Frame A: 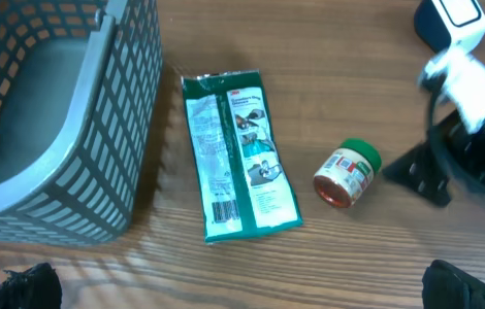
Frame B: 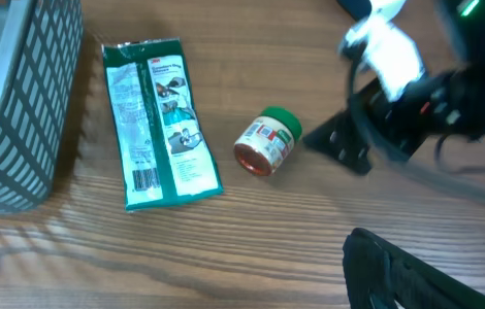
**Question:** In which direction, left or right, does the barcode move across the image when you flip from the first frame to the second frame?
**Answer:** left

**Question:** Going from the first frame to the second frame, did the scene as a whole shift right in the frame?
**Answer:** no

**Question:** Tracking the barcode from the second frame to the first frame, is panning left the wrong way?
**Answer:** yes

